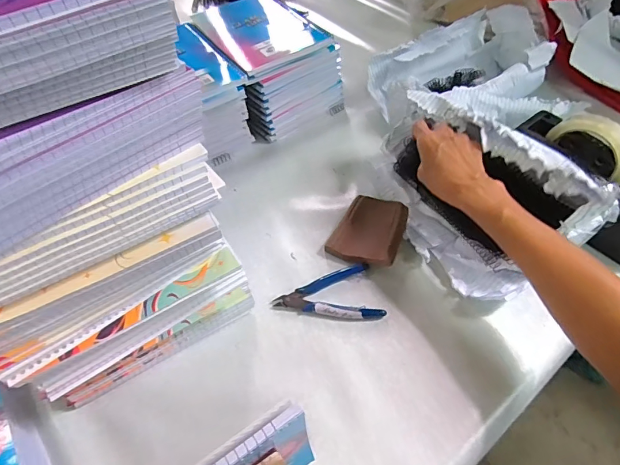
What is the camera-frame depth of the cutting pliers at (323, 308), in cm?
47.8
